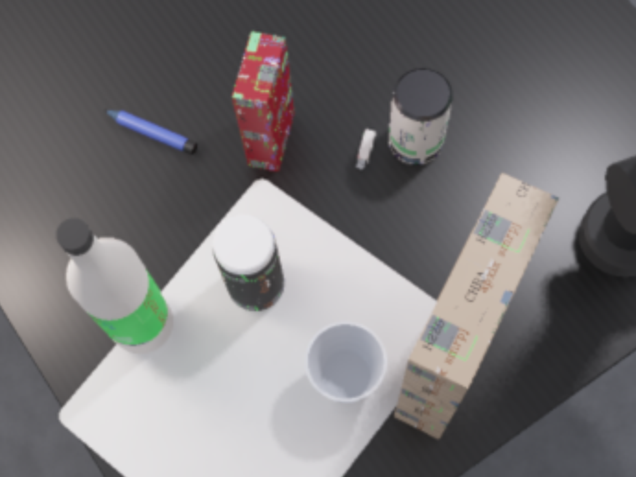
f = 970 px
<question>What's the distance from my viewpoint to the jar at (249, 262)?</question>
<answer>100.1 centimetres.</answer>
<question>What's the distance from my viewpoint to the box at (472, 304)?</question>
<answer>84.1 centimetres.</answer>
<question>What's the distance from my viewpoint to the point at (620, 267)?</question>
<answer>111.2 centimetres.</answer>
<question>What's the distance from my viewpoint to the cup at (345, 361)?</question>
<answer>110.9 centimetres.</answer>
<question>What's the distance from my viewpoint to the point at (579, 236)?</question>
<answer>115.0 centimetres.</answer>
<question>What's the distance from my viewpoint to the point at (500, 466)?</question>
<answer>181.4 centimetres.</answer>
